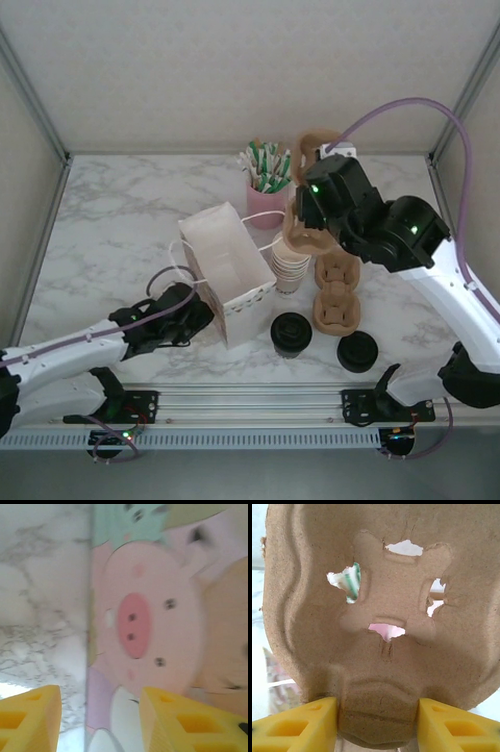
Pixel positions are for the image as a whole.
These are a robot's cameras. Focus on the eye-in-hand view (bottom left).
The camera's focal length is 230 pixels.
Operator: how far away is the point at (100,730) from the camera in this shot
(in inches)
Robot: I'd say 5.4 inches.
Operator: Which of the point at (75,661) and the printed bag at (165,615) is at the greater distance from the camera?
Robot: That's the point at (75,661).
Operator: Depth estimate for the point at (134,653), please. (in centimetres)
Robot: It's 10.4 centimetres away.
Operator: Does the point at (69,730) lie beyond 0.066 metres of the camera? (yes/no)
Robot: Yes.
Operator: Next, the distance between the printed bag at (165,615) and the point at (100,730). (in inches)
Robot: The distance is about 3.5 inches.
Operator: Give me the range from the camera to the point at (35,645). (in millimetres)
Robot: Roughly 114 millimetres from the viewpoint.
